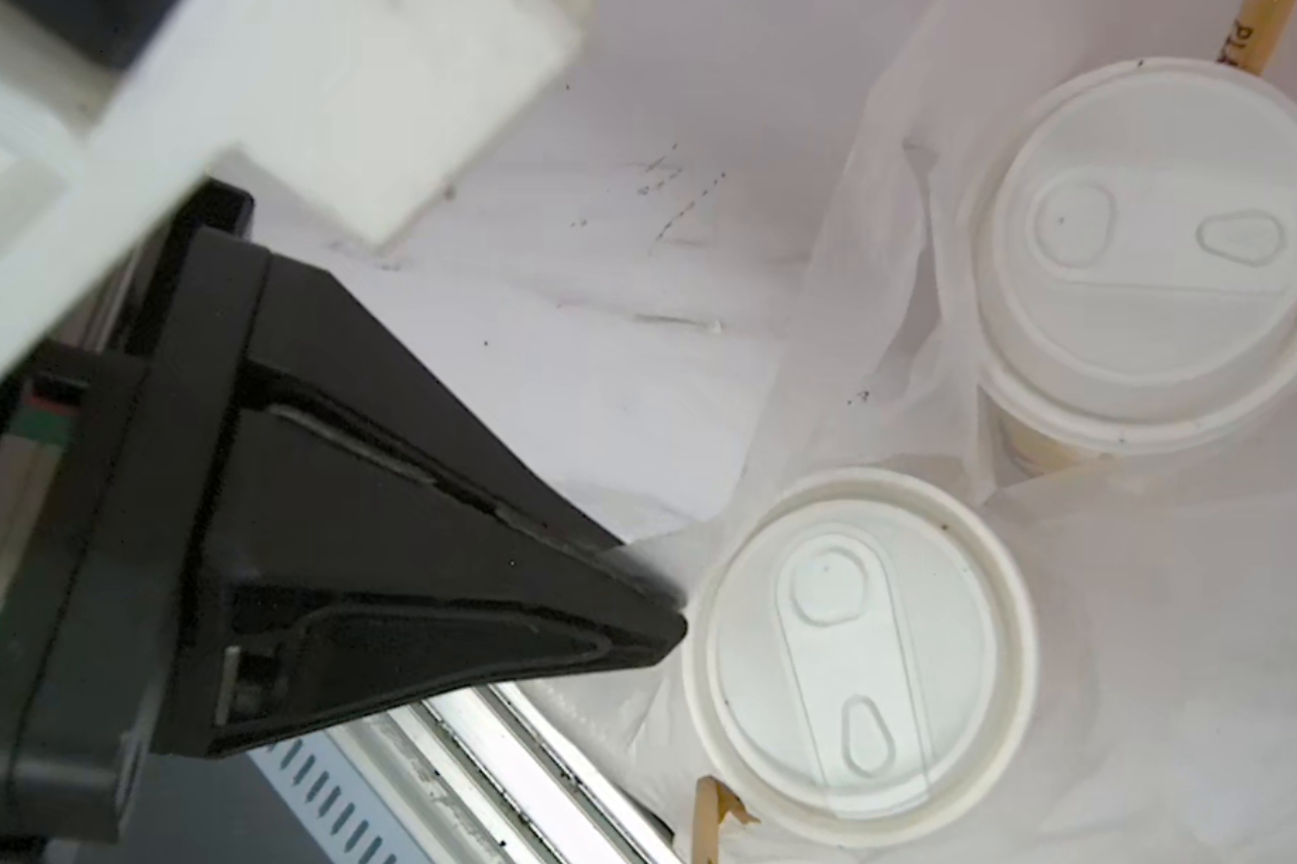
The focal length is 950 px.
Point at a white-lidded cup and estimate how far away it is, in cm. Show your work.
Location: (859, 637)
Edges: (743, 798), (989, 528)
Size in pixels = √((989 - 743)² + (798 - 528)²) = 365 px
Physical size ≈ 8.4 cm
Distance = focal length × physical size / size in pixels = 950 × 8.4 / 365 = 21.9 cm
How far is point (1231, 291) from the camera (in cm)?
21.0
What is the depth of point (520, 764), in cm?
44.5
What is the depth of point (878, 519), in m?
0.224
